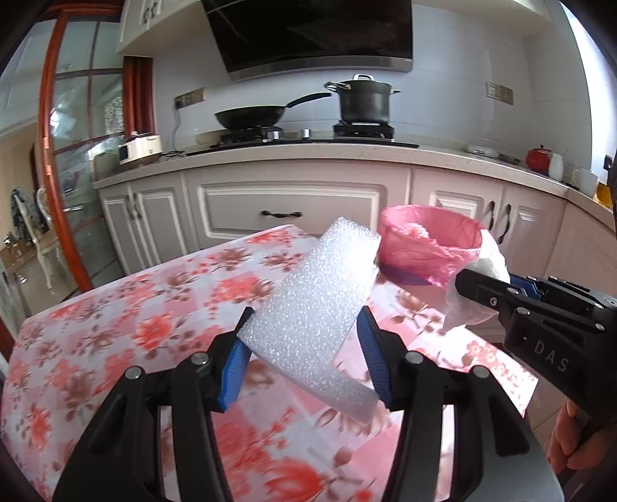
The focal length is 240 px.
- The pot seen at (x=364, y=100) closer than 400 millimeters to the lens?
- No
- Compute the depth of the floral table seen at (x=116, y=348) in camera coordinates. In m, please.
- The floral table seen at (x=116, y=348) appears at a camera distance of 0.244 meters.
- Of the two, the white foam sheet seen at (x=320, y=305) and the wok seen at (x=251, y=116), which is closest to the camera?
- Between the white foam sheet seen at (x=320, y=305) and the wok seen at (x=251, y=116), the one more in the foreground is the white foam sheet.
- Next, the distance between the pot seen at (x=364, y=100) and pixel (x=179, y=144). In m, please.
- Straight-line distance, the pot seen at (x=364, y=100) to pixel (x=179, y=144): 1.205 meters.
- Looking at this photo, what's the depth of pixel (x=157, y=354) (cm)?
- Pixel (x=157, y=354) lies at roughly 24.7 centimeters from the camera.
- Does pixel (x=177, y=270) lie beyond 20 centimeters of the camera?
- Yes
